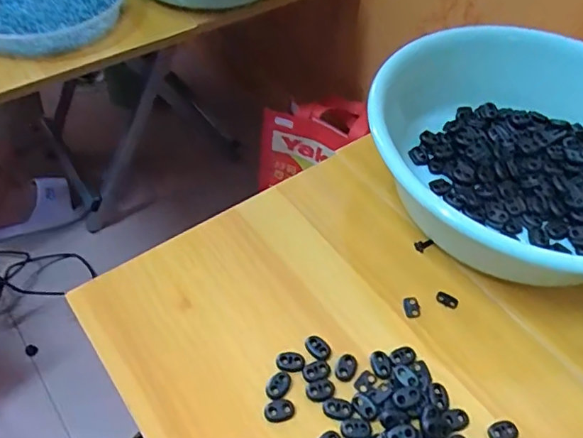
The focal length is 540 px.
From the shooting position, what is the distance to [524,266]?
490 mm

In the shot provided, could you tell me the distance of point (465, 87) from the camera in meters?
0.576

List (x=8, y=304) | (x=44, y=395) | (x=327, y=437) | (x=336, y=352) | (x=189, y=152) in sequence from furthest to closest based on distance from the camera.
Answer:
(x=189, y=152) → (x=8, y=304) → (x=44, y=395) → (x=336, y=352) → (x=327, y=437)

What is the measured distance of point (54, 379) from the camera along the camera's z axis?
87.6 cm

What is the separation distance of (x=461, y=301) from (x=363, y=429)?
14.4 cm

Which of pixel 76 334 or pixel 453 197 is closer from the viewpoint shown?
pixel 453 197

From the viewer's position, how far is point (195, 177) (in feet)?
3.668

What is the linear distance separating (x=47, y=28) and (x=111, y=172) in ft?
1.436

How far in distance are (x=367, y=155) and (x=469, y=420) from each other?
26.8cm

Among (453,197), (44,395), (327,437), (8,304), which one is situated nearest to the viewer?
(327,437)

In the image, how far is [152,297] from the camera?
46.0cm

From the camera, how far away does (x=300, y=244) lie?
499 millimetres

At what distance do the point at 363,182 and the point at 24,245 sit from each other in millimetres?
789

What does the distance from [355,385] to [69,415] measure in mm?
595

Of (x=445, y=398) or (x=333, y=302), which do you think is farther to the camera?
(x=333, y=302)

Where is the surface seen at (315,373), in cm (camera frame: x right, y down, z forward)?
(1.8, 11.9, 42.2)

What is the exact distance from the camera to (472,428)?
403 mm

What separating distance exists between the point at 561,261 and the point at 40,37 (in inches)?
23.05

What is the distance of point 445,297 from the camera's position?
471mm

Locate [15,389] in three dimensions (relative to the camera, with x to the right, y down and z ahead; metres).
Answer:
(-0.446, 0.275, 0.879)

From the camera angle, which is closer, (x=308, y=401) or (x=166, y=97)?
(x=308, y=401)

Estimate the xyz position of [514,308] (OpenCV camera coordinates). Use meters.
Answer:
(0.195, 0.078, 0.477)

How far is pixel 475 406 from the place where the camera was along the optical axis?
417 millimetres
